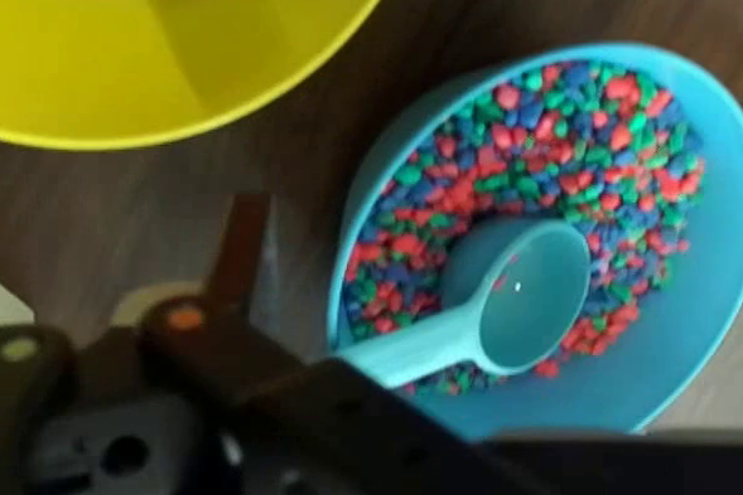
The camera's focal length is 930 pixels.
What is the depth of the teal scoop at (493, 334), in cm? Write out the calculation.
Real span ≈ 4.9 cm
Edges: (442, 276), (525, 370)
Span in the image = sqrt((525 - 442)^2 + (370 - 276)^2) = 125 px
Depth = focal length * real span / span in the image = 930 * 4.9 / 125 = 36.5 cm
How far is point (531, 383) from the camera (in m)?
0.385
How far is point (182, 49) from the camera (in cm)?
27.8
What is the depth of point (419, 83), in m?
0.355
